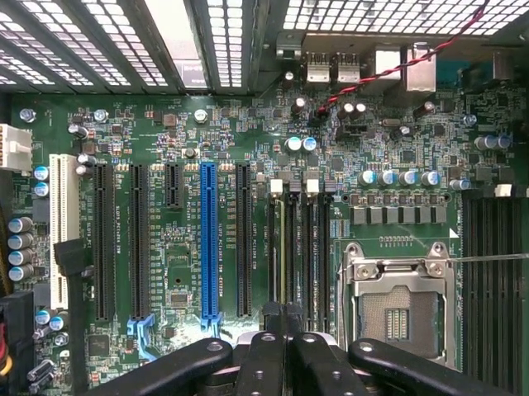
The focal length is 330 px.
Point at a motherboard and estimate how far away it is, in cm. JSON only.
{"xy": [213, 208], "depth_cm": 19.1}
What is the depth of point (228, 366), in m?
0.10
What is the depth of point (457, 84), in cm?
20.6
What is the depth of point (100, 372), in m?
0.19
